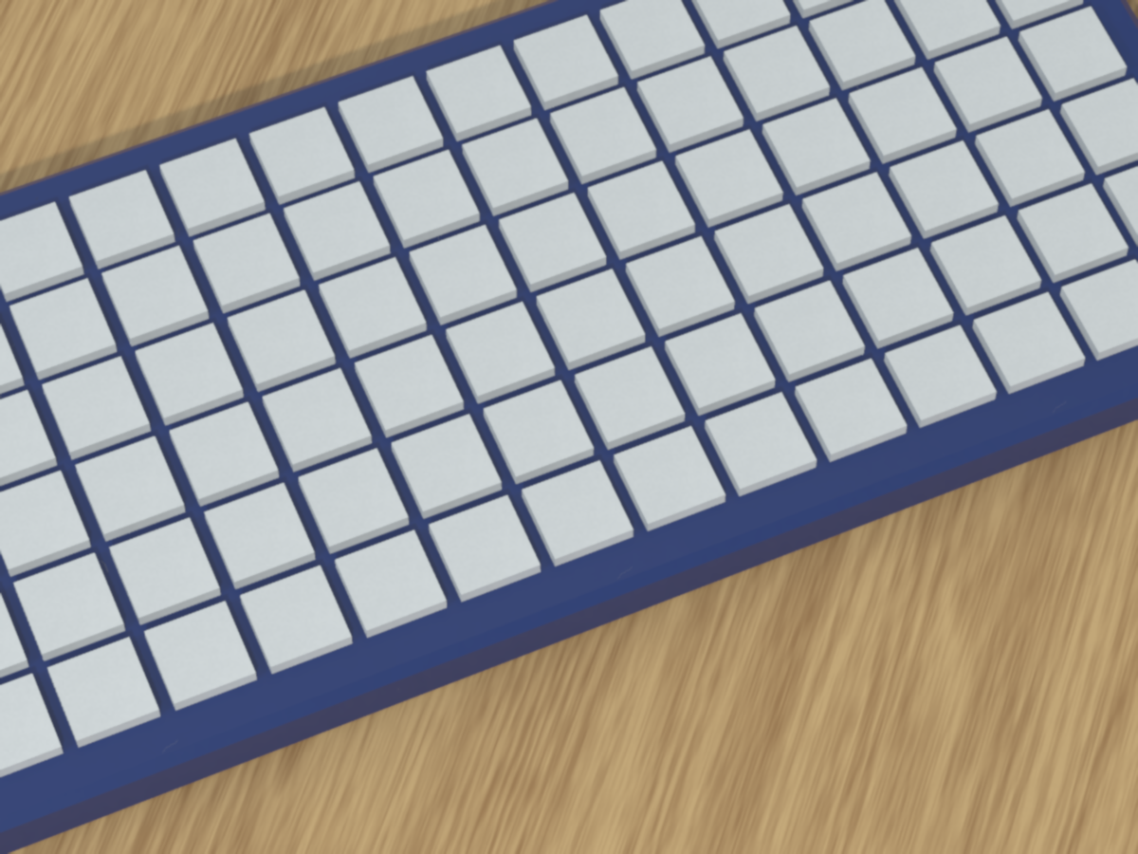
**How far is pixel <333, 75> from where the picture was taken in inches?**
Looks like 31.8 inches.

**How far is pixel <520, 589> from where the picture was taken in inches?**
Looks like 29.0 inches.

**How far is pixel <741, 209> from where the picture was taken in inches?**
Looks like 30.4 inches.

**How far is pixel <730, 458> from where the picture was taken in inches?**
Looks like 29.4 inches.

